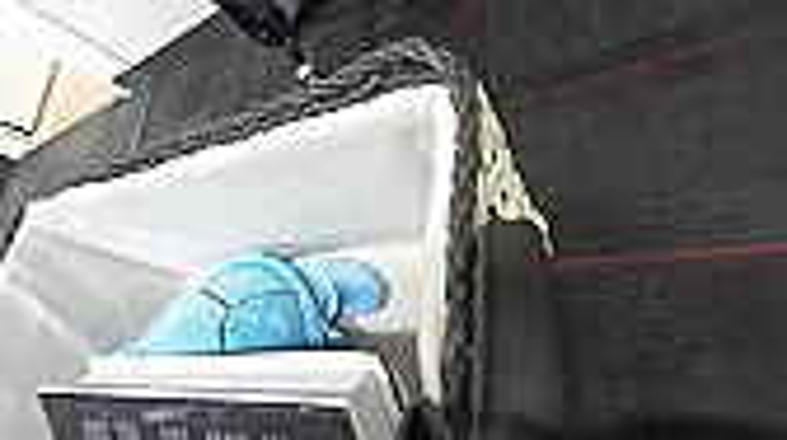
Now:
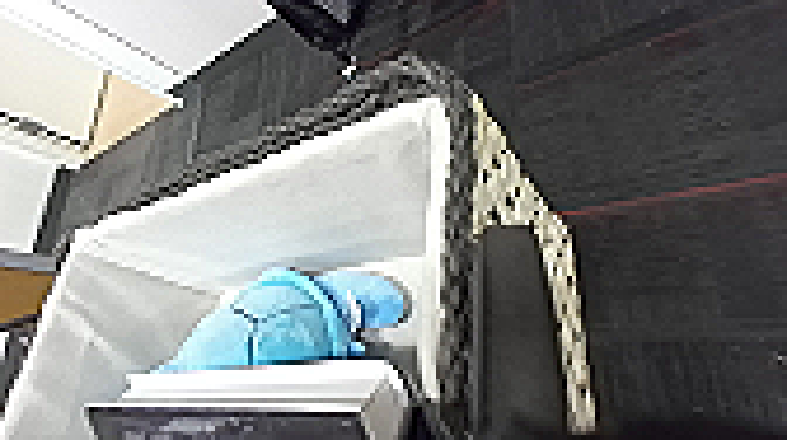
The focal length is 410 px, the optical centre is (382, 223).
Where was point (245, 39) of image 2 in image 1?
[192, 30]
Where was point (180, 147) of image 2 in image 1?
[124, 142]
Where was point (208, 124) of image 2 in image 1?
[155, 118]
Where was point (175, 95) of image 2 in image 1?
[123, 86]
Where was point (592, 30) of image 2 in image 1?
[582, 43]
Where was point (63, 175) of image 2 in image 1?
[5, 165]
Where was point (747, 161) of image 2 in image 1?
[764, 220]
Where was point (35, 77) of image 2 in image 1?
out of view
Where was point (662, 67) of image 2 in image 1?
[664, 95]
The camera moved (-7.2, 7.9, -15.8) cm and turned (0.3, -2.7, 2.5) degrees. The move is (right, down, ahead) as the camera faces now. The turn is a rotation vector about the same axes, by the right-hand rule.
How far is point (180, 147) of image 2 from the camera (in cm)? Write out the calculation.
In image 1: (124, 142)
Lens distortion: small
Corrected for the turn = (124, 142) rotated by (-0.3, 2.7, -2.5) degrees = (147, 157)
Shift in x = 147 - 180 = -33 px
Pixels from centre = 147 - 382 = -235 px
Depth = (focal length * move right - pixels from centre * move ahead) / shift = (410 * (-7.2) - (-235) * (-15.8)) / (-33) = (-2952 - 3713) / (-33) = -6665 / (-33) = 202.0 cm
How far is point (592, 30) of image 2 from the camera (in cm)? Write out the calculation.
In image 1: (582, 43)
Lens distortion: small
Corrected for the turn = (582, 43) rotated by (-0.3, 2.7, -2.5) degrees = (598, 32)
Shift in x = 598 - 592 = 6 px, too small to triangulate
Depth ~ 89.1 cm
